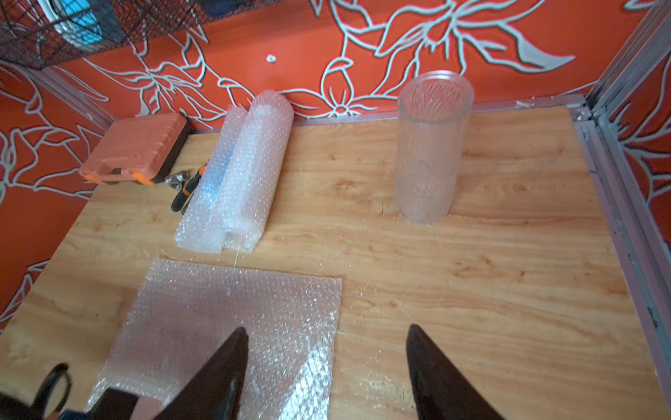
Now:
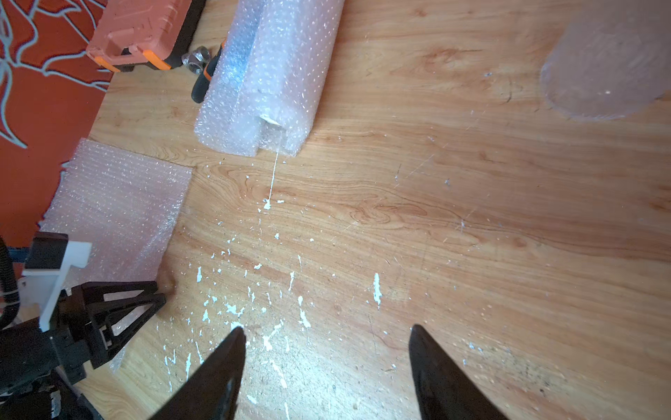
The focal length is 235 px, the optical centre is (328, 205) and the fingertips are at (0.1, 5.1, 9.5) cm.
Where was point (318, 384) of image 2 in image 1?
out of view
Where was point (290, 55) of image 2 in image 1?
[247, 190]
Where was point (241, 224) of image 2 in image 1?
[206, 310]
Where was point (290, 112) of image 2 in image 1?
[246, 226]
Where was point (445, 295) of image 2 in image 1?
[353, 347]
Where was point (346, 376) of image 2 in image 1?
out of view
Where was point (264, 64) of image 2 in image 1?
[230, 196]
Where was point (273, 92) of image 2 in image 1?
[235, 214]
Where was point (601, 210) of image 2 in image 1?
[431, 279]
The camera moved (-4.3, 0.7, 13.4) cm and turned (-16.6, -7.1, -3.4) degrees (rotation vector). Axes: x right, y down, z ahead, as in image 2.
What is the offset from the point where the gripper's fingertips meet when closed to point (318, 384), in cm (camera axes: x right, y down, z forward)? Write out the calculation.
Same point in image 1: out of view, so can't triangulate
Estimated depth ~ 24.7 cm
Right of the camera ~ -1.0 cm
Down from the camera ~ 17.6 cm
From the fingertips = (right, down, depth) - fingertips = (-1.0, 17.6, 24.7) - (0.1, 5.1, 9.5) = (-1.1, 12.5, 15.2) cm
Between the fingers? no
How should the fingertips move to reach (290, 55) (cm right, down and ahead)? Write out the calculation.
Same point in image 1: (247, 190)
Lens distortion: small, but non-square pixels can throw off triangulation
Estimated depth ~ 26.0 cm
Right of the camera ~ -4.2 cm
Down from the camera ~ -15.3 cm
From the fingertips = (right, down, depth) - fingertips = (-4.2, -15.3, 26.0) - (0.1, 5.1, 9.5) = (-4.3, -20.4, 16.5) cm
Between the fingers? no
